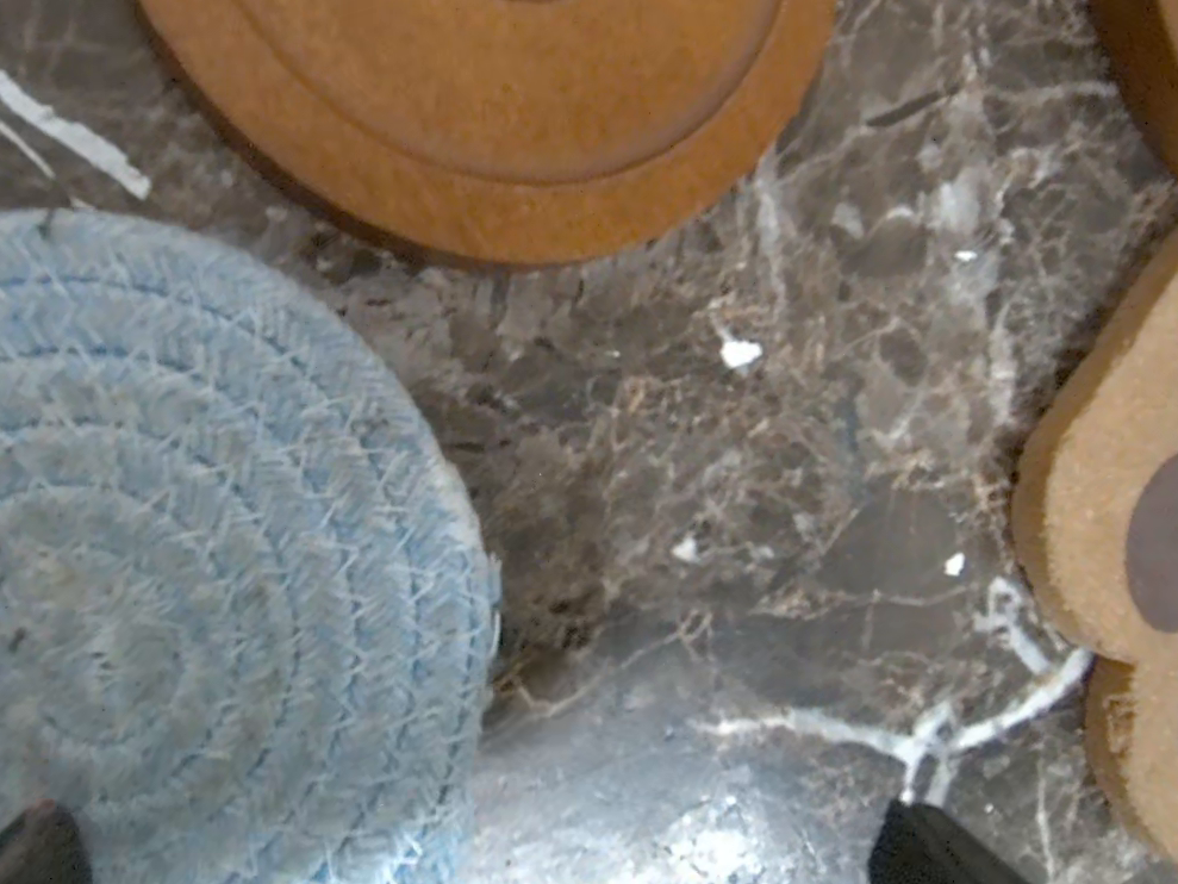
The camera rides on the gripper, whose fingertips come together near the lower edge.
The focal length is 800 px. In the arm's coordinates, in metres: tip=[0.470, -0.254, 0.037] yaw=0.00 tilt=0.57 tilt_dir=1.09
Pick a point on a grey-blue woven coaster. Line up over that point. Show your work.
Grey-blue woven coaster: at (6, 598)
Where the gripper would land: (441, 800)
Gap right in the image ≈ -0.054 m
Gap up in the image ≈ 0.029 m
Image right, in the arm's axes = (cos(yaw), sin(yaw)) = (cos(0.00), sin(0.00)) = (1.000, 0.000)
Image up, in the arm's axes = (-sin(yaw), cos(yaw)) = (0.000, 1.000)
Move = gap right × image right + gap up × image up = -0.054 × (1.000, 0.000) + 0.029 × (0.000, 1.000) = (-0.054, 0.029) m
New position = tip + move = (0.470, -0.254) + (-0.054, 0.029) = (0.416, -0.225) m
Distance to move = √((-0.054)² + 0.029²) = 0.061 m
Lined up already (within 0.02 m)? 0.061 ≥ 0.02, so no
